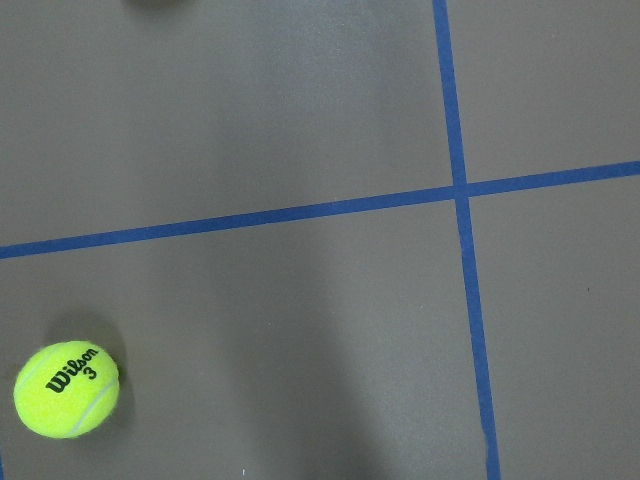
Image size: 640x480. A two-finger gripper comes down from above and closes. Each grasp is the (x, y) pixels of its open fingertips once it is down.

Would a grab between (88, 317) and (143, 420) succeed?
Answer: No

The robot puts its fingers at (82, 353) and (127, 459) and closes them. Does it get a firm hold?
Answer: No

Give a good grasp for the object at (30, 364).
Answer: [[43, 332], [105, 437]]

